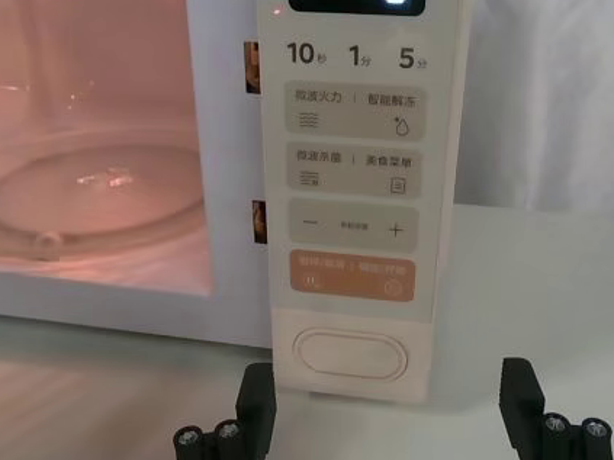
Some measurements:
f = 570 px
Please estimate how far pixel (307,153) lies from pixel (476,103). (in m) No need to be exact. Best guess: 0.39 meters.
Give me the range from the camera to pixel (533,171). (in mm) Roughly 592 millimeters.
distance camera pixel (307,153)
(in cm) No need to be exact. Close to 24 centimeters.
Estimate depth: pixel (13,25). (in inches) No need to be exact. Pixel (13,25) sits about 21 inches away.
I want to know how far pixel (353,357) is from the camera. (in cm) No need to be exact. 29 centimeters.
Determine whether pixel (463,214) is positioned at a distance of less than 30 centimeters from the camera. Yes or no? no
